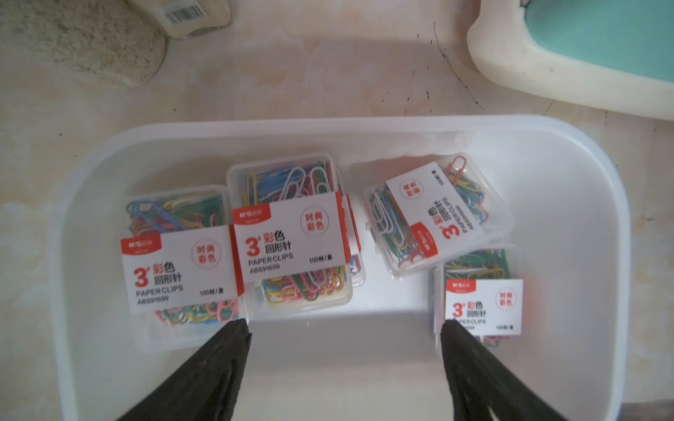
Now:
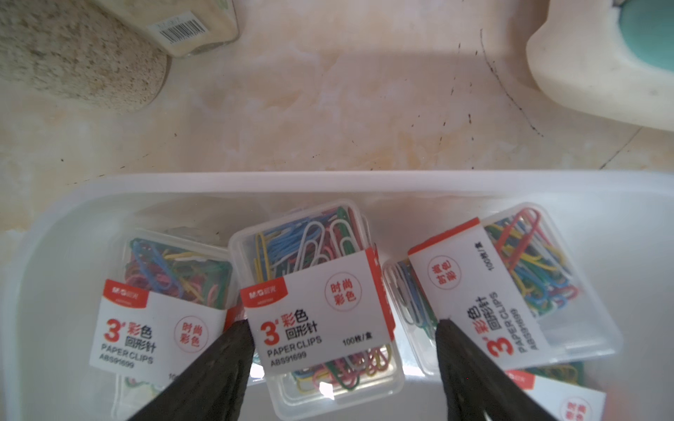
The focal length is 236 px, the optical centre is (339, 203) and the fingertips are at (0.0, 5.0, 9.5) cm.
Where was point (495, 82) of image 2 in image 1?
[446, 66]
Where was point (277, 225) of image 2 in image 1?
[267, 166]
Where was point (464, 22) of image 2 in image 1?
[421, 16]
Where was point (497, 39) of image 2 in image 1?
[447, 31]
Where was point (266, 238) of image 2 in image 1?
[257, 178]
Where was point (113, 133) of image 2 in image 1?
[113, 108]
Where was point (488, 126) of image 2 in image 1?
[442, 101]
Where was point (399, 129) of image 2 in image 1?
[372, 104]
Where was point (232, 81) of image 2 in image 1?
[227, 61]
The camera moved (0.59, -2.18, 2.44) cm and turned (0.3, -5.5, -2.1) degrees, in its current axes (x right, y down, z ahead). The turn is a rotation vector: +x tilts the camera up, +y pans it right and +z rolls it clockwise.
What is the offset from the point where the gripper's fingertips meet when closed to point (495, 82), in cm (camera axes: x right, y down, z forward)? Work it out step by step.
Same point in image 1: (446, 66)
Lens distortion: small, but non-square pixels can throw off triangulation
Depth by eye ≈ 12.5 cm
Right of the camera ≈ 8.3 cm
Down from the camera ≈ -6.0 cm
From the fingertips = (right, down, depth) - fingertips = (8.3, -6.0, 12.5) - (0.0, 5.0, 9.5) = (8.3, -11.0, 3.0) cm
Between the fingers? no
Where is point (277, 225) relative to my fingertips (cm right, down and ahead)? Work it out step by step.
Same point in image 1: (267, 166)
Lens distortion: small, but non-square pixels can throw off triangulation
Depth by eye ≈ 8.5 cm
Right of the camera = (x - centre x) × depth / focal length = (277 - 339) × 8.5 / 236 = -2.2 cm
Down from the camera = (y - centre y) × depth / focal length = (225 - 203) × 8.5 / 236 = 0.8 cm
From the fingertips = (right, down, depth) - fingertips = (-2.2, 0.8, 8.5) - (0.0, 5.0, 9.5) = (-2.2, -4.2, -1.0) cm
Between the fingers? no
